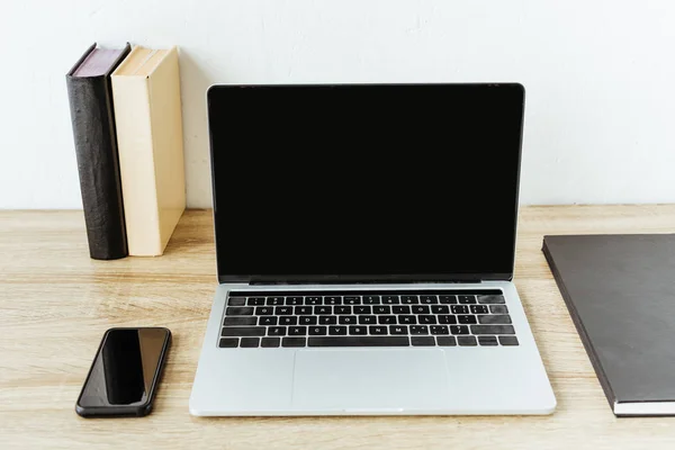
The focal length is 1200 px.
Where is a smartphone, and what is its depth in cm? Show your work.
Position in the image: (125, 372)
Opposite edges: (92, 416), (159, 327)
Size in the image = √((159 - 92)² + (416 - 327)²) = 111 px
Real size ≈ 9.7 cm
Distance from the camera = focal length · real size / size in the image = 1200 · 9.7 / 111 = 104.9 cm
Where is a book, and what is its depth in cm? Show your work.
Position in the image: (97, 149)
Opposite edges: (90, 47), (106, 259)
Size in the image = √((106 - 90)² + (259 - 47)²) = 213 px
Real size ≈ 21.1 cm
Distance from the camera = focal length · real size / size in the image = 1200 · 21.1 / 213 = 118.9 cm
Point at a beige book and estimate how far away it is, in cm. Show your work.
Position in the image: (150, 147)
Opposite edges: (147, 48), (152, 255)
Size in the image = √((152 - 147)² + (255 - 48)²) = 207 px
Real size ≈ 21.1 cm
Distance from the camera = focal length · real size / size in the image = 1200 · 21.1 / 207 = 122.3 cm
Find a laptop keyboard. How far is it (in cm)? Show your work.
Position in the image: (367, 320)
Opposite edges: (223, 322), (509, 317)
Size in the image = √((509 - 223)² + (322 - 317)²) = 286 px
Real size ≈ 26.6 cm
Distance from the camera = focal length · real size / size in the image = 1200 · 26.6 / 286 = 111.6 cm
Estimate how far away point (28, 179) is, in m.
1.351
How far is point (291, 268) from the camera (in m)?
1.168
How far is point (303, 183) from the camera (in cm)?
115.4
